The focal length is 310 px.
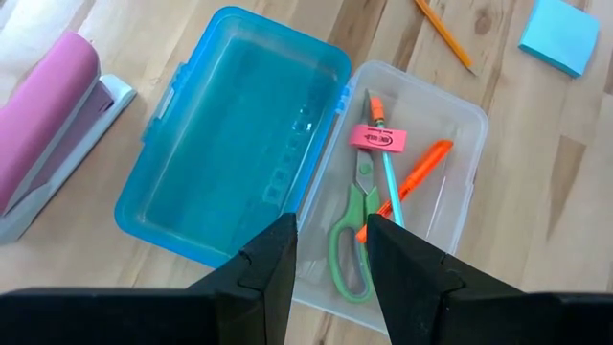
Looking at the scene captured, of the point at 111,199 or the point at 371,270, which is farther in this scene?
the point at 111,199

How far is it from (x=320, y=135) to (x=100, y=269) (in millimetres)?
227

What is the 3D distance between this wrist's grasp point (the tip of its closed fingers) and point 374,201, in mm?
196

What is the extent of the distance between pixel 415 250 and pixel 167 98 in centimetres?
25.5

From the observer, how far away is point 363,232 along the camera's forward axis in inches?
11.33

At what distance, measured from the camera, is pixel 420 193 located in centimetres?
30.8

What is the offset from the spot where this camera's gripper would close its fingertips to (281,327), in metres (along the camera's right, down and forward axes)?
(-0.017, 0.018, -0.033)

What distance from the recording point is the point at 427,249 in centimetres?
7.7

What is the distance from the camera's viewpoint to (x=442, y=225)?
30.5 centimetres

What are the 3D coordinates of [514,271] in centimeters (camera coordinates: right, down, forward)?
(20.6, 9.6, 30.7)

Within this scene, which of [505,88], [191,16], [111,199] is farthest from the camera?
[505,88]

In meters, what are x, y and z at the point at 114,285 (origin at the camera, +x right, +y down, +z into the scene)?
(-0.165, 0.093, 0.262)

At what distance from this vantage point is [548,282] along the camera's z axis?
1.015 ft

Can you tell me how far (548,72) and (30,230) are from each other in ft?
1.787

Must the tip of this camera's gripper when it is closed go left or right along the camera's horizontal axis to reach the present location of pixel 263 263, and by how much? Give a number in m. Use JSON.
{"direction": "left", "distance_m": 0.020}

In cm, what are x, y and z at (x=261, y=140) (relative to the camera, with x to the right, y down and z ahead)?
(-4.5, -3.4, 29.7)

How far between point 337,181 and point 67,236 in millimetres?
242

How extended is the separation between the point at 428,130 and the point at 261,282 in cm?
29.4

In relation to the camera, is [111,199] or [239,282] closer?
[239,282]

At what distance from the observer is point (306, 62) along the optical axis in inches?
12.28

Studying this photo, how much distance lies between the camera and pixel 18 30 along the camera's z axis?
28.7cm

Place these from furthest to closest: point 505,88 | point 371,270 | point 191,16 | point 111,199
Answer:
point 505,88 > point 191,16 > point 111,199 > point 371,270

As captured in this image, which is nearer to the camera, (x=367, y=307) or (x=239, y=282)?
(x=239, y=282)

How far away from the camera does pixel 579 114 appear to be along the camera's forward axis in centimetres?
34.7

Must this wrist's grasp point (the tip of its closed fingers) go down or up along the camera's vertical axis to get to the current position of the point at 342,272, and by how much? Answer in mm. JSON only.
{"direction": "down", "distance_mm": 71}

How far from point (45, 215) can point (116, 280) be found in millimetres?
83

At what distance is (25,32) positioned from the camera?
288 millimetres
